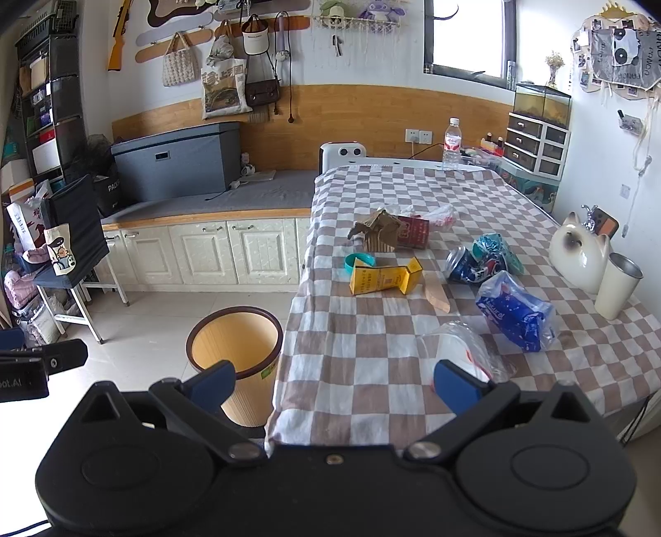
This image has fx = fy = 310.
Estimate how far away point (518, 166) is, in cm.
134.9
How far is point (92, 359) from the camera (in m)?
1.215
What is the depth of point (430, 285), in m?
0.459
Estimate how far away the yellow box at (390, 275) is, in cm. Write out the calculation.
Real span ≈ 10.0 cm
Edges: (351, 277), (420, 275)
Span in pixels = √((420 - 351)² + (277 - 275)²) = 69 px
Depth = focal length · real span / span in pixels = 310 · 10.0 / 69 = 44.9 cm
